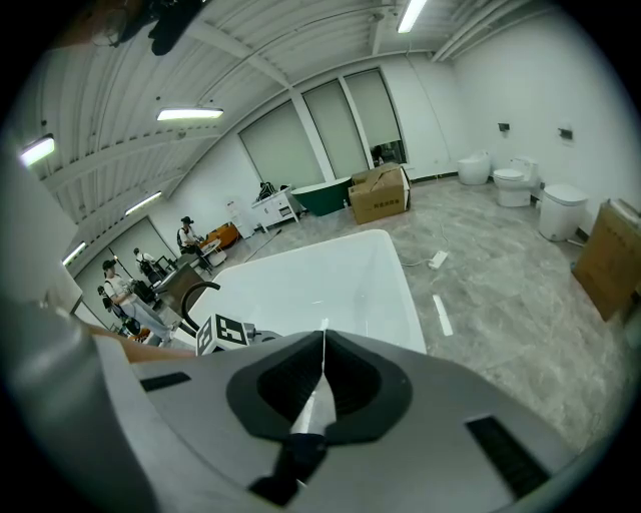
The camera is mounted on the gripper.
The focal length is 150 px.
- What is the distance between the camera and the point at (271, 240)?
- About 3.16 m
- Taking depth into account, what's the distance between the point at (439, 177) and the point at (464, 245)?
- About 2.50 m
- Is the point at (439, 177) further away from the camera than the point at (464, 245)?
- Yep
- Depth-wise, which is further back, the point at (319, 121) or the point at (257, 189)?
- The point at (257, 189)
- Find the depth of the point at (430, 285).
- About 1.03 m
